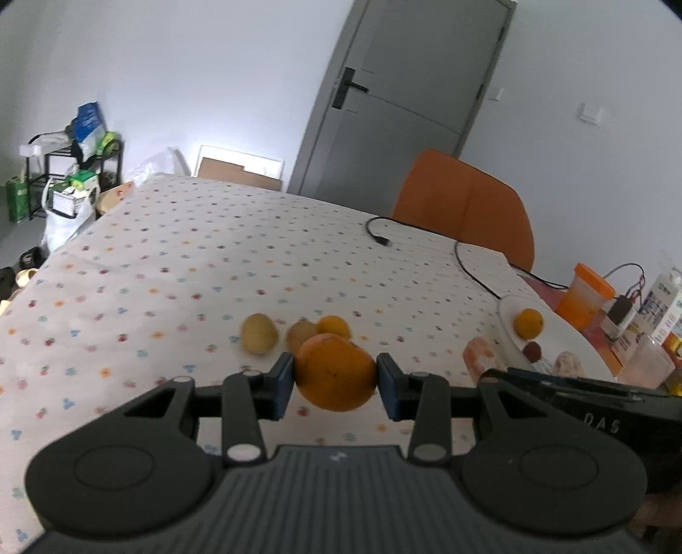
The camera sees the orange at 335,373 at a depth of 13 cm.
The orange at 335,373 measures 4 cm across.
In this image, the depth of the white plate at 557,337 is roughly 36 cm.
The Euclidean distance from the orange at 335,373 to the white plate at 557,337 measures 38 cm.
